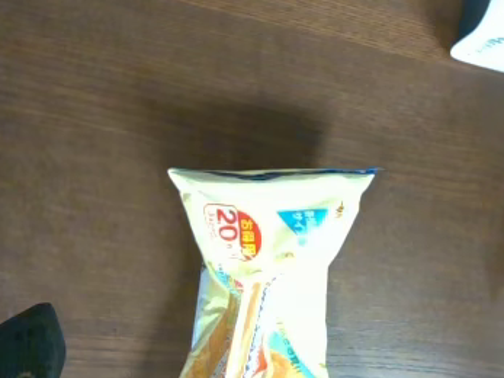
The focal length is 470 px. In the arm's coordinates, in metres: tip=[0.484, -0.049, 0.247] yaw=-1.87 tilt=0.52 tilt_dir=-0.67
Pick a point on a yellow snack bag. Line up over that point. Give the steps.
Yellow snack bag: at (272, 217)
Spot straight below the gripper: (230, 226)
Gap right in the image ≈ 0.025 m
Gap up in the image ≈ 0.005 m
Image right, in the arm's axes = (cos(yaw), sin(yaw)) = (cos(-1.87), sin(-1.87)) = (-0.295, -0.956)
Image up, in the arm's axes = (-sin(yaw), cos(yaw)) = (0.956, -0.295)
Move = gap right · image right + gap up · image up = 0.025 · (-0.295, -0.956) + 0.005 · (0.956, -0.295) = (-0.003, -0.025) m
New position = tip + move = (0.484, -0.049) + (-0.003, -0.025) = (0.481, -0.074) m
Length of the move = √((-0.003)² + (-0.025)²) = 0.025 m
Lined up to begin with (within 0.02 m)? 0.025 ≥ 0.02, so no
